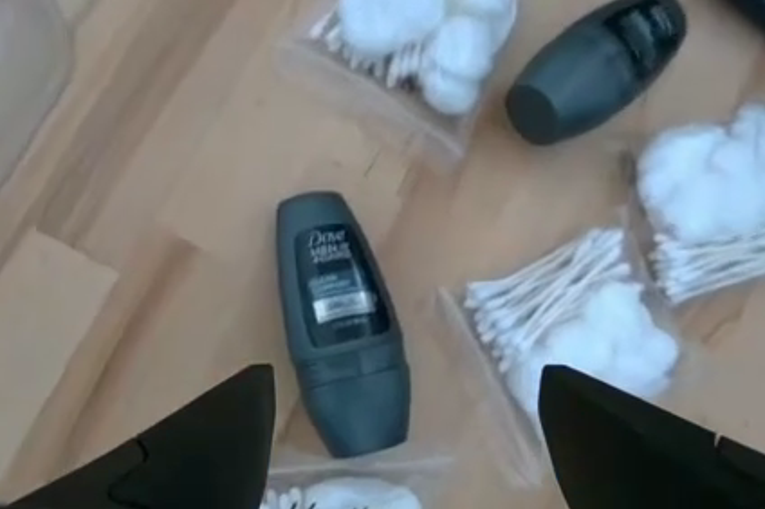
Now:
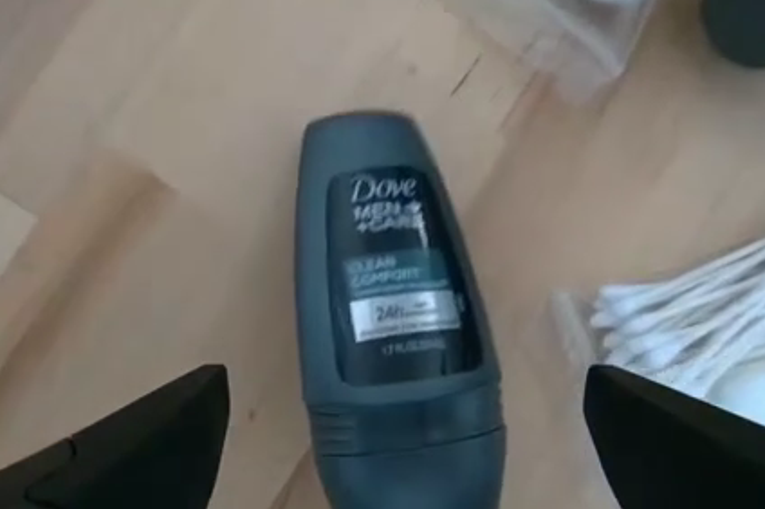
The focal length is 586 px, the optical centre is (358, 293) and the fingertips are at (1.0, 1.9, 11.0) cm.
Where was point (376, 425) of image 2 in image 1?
[332, 367]
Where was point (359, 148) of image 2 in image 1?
[310, 215]
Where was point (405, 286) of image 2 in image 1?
[342, 290]
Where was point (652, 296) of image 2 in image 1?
[499, 287]
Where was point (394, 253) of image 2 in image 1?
[335, 273]
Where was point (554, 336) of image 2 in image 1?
[442, 315]
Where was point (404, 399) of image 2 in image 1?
[347, 351]
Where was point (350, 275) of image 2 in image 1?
[312, 287]
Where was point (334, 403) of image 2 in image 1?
[308, 359]
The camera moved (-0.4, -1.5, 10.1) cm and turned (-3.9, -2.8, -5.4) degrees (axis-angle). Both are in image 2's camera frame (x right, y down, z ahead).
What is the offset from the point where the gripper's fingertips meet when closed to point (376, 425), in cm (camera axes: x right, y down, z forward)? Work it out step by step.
Match in image 1: (332, 367)
Lens distortion: small
Corrected for the turn = (332, 367) rotated by (3.9, 2.8, 5.4) degrees = (356, 325)
Disparity in y = 325 - 425 = -100 px
Pixels from centre = 325 - 293 = 32 px
Depth = (focal length · move down - pixels from centre · move ahead) / disparity = (586 · (-1.5) - 32 · 10.1) / (-100) = (-879 - 323.2) / (-100) = -1202.2 / (-100) = 12.0 cm
Right of the camera = (x - centre x) · depth / focal length = (376 - 358) · 12.0 / 586 = 0.4 cm
Down from the camera = (y - centre y) · depth / focal length = (425 - 293) · 12.0 / 586 = 2.7 cm
Offset = (right, down, depth) - fingertips = (0.4, 2.7, 12.0) - (1.0, 1.9, 11.0) = (-0.6, 0.8, 1.0) cm
Between the fingers? maybe
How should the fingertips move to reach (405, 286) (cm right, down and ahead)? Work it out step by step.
Match in image 1: (342, 290)
Lens distortion: small
Corrected for the turn = (342, 290) rotated by (3.9, 2.8, 5.4) degrees = (373, 250)
Disparity in y = 250 - 286 = -36 px
Pixels from centre = 250 - 293 = -43 px
Depth = (focal length · move down - pixels from centre · move ahead) / disparity = (586 · (-1.5) - (-43) · 10.1) / (-36) = (-879 - (-434.3)) / (-36) = -444.7 / (-36) = 12.4 cm
Right of the camera = (x - centre x) · depth / focal length = (405 - 358) · 12.4 / 586 = 1.0 cm
Down from the camera = (y - centre y) · depth / focal length = (286 - 293) · 12.4 / 586 = -0.1 cm
Offset = (right, down, depth) - fingertips = (1.0, -0.1, 12.4) - (1.0, 1.9, 11.0) = (0.0, -2.0, 1.4) cm
Between the fingers? no
